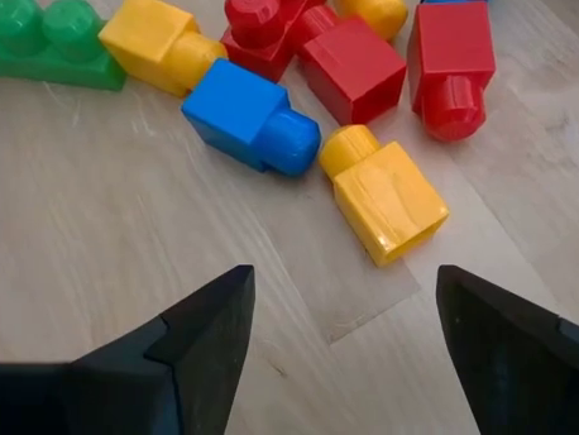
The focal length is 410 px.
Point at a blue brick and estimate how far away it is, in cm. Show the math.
Pixel: (250, 119)
Edge pixels: (194, 91), (316, 152)
Apparent size = √((316 - 194)² + (152 - 91)²) = 136 px
Actual size ≈ 6.1 cm
Depth = focal length × actual size / apparent size = 410 × 6.1 / 136 = 18.4 cm
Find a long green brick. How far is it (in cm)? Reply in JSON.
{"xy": [9, 33], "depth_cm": 20.3}
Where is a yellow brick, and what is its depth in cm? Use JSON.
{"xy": [387, 196], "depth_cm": 16.2}
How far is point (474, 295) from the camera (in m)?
0.09
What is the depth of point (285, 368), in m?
0.17
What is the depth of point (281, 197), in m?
0.20
